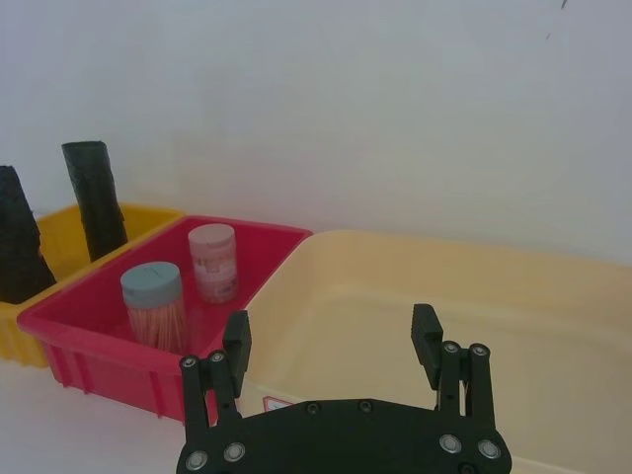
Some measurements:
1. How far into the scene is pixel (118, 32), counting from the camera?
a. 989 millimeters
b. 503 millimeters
b.
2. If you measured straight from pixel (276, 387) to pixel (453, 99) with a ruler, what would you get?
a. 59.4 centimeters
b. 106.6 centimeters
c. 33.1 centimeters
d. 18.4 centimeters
c.
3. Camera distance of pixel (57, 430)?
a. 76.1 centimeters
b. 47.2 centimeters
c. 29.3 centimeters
c.
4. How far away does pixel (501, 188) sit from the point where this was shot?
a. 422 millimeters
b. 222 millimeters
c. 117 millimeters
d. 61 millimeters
a.
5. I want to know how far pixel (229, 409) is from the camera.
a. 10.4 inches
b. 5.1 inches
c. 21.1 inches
b.
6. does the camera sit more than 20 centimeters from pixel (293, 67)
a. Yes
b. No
a.
